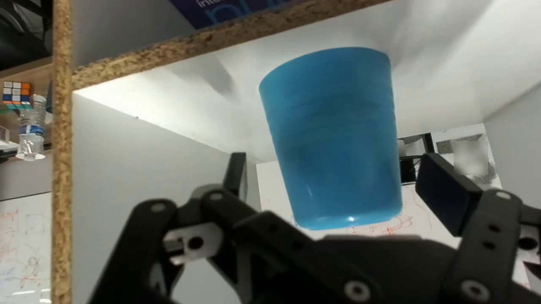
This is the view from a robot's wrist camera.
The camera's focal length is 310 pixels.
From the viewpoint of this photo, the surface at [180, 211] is 4 in away.
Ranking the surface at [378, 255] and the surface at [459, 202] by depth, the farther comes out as the surface at [459, 202].
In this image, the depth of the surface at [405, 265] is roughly 3 in.
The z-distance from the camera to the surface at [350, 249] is 4 in.
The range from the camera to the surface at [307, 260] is 3 in.
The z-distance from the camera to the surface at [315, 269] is 3 in.
